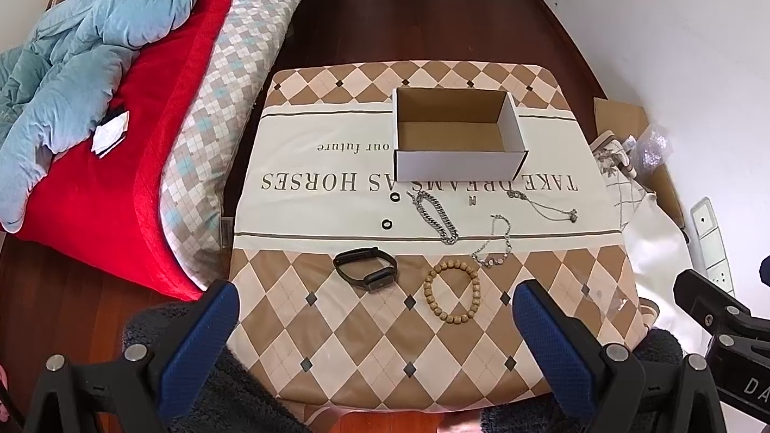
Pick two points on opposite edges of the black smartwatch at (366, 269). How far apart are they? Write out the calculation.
Actual size ≈ 7.1 cm
Endpoints: (339, 275), (396, 263)
Apparent size = √((396 - 339)² + (275 - 263)²) = 58 px
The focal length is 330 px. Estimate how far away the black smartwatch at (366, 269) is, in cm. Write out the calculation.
Depth = focal length · actual size / apparent size = 330 · 7.1 / 58 = 40.4 cm
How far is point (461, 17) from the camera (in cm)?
152.1
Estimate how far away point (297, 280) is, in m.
0.402
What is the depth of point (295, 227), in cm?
44.2
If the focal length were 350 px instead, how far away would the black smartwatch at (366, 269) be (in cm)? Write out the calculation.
Depth = focal length · actual size / apparent size = 350 · 7.1 / 58 = 42.8 cm
